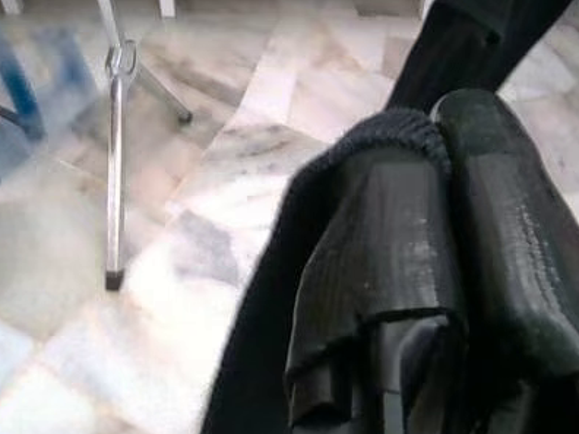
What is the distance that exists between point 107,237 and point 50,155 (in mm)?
251

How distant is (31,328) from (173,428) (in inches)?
10.85

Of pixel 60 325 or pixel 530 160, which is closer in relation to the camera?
pixel 530 160

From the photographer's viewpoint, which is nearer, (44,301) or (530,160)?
(530,160)

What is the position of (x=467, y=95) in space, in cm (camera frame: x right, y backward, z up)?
(2.7, -8.8, 1.9)

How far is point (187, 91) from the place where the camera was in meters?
1.346

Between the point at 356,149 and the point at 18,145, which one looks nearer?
the point at 356,149

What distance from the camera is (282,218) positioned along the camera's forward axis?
0.302 feet

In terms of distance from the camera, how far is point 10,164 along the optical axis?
46.37 inches

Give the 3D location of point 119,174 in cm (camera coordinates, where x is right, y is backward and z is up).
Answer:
(-26.2, -96.0, 6.9)

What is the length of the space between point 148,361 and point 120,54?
45.4 cm

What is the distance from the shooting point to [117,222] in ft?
3.193

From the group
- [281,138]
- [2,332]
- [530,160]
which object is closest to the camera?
[530,160]

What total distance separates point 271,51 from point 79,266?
2.375 feet

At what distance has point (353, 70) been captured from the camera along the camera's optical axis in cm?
142.4

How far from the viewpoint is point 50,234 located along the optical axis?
1.068m

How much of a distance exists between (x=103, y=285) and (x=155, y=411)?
0.235 meters

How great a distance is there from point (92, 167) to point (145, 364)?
0.439 m

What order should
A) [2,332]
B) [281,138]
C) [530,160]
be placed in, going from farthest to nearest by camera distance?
[281,138]
[2,332]
[530,160]

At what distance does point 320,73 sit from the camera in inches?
55.68

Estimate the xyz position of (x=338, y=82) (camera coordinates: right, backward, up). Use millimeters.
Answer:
(117, -1389, 320)

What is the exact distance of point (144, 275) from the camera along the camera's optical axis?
3.331 ft

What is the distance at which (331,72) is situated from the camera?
141.6cm
